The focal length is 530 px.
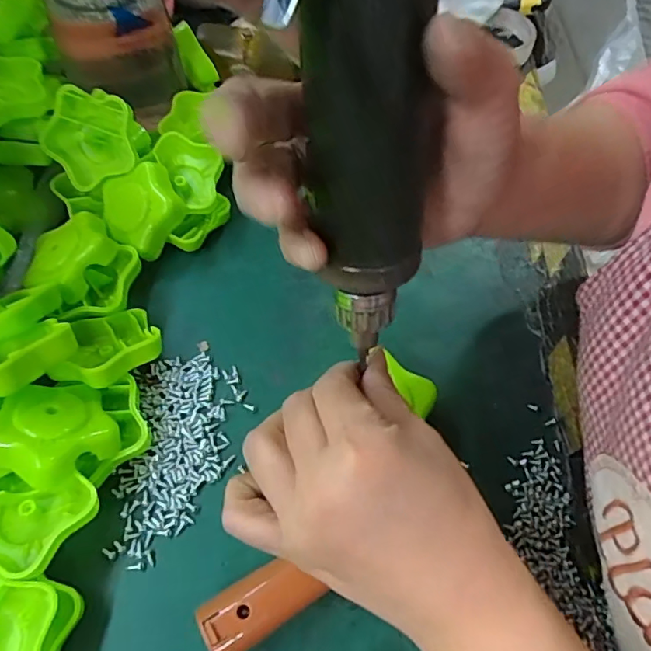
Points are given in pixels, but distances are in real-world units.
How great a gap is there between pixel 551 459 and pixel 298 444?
7.58 inches

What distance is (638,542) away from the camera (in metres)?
0.203

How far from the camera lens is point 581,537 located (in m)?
0.300

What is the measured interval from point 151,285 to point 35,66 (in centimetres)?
17.4

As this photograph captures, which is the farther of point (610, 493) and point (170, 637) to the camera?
point (170, 637)

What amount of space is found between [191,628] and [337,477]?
0.521ft

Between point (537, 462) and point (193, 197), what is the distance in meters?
0.302

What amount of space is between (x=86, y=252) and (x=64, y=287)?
0.027 metres

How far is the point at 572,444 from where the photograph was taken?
33.1 cm

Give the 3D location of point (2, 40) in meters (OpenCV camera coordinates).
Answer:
(-0.225, -0.198, 0.365)

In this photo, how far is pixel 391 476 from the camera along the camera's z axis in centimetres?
18.3

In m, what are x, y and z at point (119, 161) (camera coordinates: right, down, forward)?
(-0.149, -0.118, 0.378)

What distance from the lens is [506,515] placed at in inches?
11.99

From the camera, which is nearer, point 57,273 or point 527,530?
point 527,530

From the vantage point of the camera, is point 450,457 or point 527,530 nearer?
point 450,457

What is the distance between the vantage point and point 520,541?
29.6 centimetres

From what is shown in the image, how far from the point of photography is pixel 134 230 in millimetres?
366

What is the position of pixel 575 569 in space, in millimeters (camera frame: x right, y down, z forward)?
(137, 134, 289)

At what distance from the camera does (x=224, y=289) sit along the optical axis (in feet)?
1.224

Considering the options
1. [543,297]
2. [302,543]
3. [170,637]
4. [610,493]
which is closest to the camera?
[302,543]

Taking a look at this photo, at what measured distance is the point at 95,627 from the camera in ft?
0.883

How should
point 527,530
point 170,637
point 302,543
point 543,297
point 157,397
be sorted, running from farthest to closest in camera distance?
point 543,297 > point 157,397 > point 527,530 > point 170,637 > point 302,543

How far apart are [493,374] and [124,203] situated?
280 millimetres
